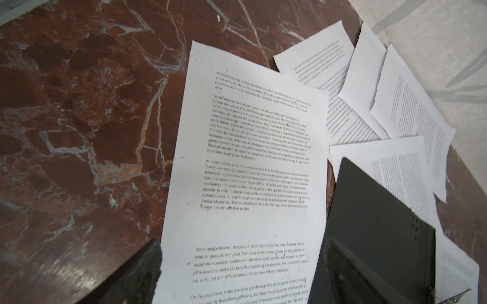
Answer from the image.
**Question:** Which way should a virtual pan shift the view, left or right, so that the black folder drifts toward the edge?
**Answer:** left

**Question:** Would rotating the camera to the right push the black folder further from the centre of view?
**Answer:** no

